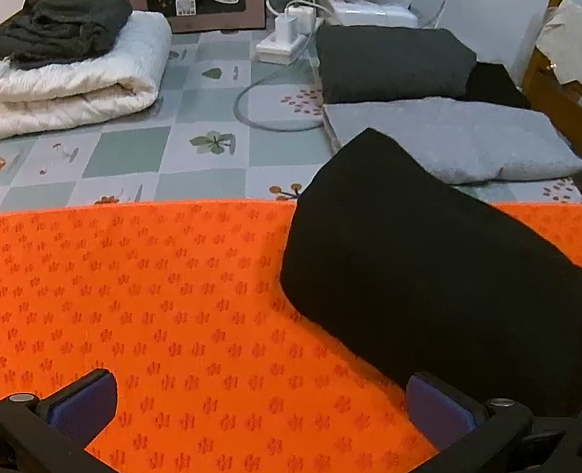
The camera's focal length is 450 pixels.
depth check: the surface at [17, 60] beyond the surface at [419, 254]? Return a boolean. Answer: True
From the camera's point of view, is the surface at [331, 330] or the surface at [131, 35] farther away? Reply in plain English. Answer: Between the surface at [331, 330] and the surface at [131, 35], the one that lies farther from the camera is the surface at [131, 35].
What's the z-distance of the surface at [512, 325] from the camera? Roughly is fine. Reply in plain English. Answer: In camera coordinates, the surface at [512, 325] has a depth of 22 cm.
I want to know how far the surface at [128, 270] is from the camera. Roughly is fine. Reply in plain English. Answer: The depth of the surface at [128, 270] is 37 cm.
Checking: how far is the surface at [260, 234] from my camera right now? Roughly is fine. Reply in plain English. Answer: Seen from the camera, the surface at [260, 234] lies at a depth of 40 cm.
